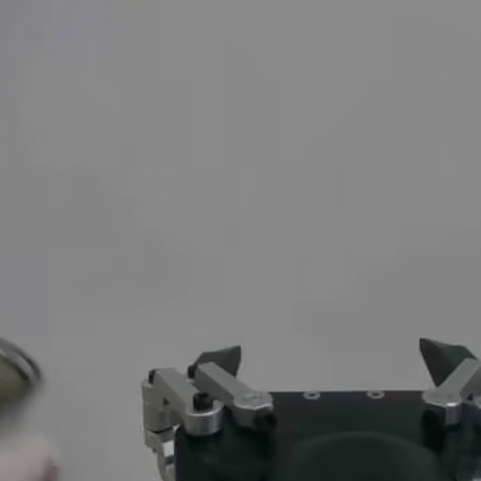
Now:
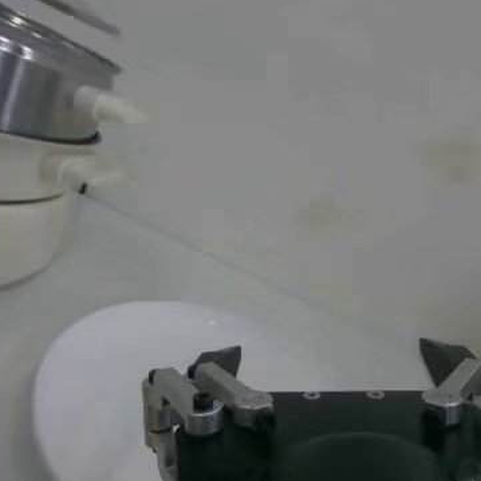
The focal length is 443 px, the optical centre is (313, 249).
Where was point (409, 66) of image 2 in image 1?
[402, 293]
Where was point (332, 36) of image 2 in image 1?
[312, 275]
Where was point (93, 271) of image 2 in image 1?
out of view
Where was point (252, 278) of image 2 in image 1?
out of view
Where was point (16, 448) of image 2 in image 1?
out of view
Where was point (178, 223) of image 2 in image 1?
out of view
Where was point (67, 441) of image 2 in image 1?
out of view
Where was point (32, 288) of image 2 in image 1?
out of view
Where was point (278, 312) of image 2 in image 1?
out of view
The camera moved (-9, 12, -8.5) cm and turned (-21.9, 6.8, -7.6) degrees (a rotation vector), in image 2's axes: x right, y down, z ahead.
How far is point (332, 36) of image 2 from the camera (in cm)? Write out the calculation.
In image 1: (312, 275)
Lens distortion: small
Without the rotation = (312, 275) rotated by (21.9, -6.8, 7.6) degrees = (265, 96)
Shift in x = 265 - 332 = -67 px
Pixels from centre = 265 - 313 = -48 px
Depth = (focal length * move right - pixels from centre * move ahead) / shift = (443 * (-9) - (-48) * (-8.5)) / (-67) = (-3987 - 408) / (-67) = -4395 / (-67) = 65.6 cm
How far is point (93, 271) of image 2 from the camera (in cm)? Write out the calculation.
In image 1: out of view, so can't triangulate
Estimated depth ≈ 50.6 cm
